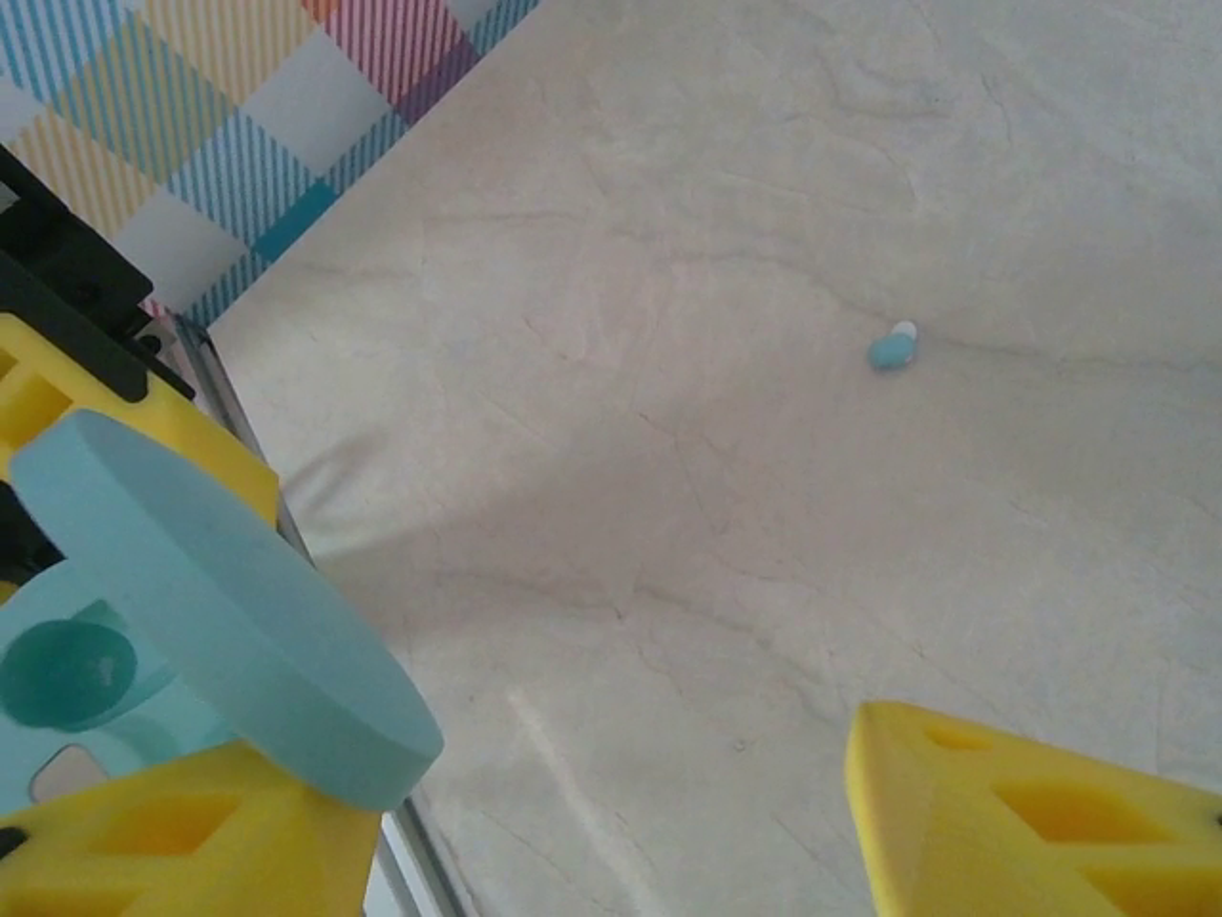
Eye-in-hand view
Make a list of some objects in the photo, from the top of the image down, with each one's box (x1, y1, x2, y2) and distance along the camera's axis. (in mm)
1. colorful checkered cloth: [0, 0, 538, 323]; 571 mm
2. blue and white pill: [867, 321, 916, 371]; 375 mm
3. light blue round lid: [11, 411, 443, 810]; 71 mm

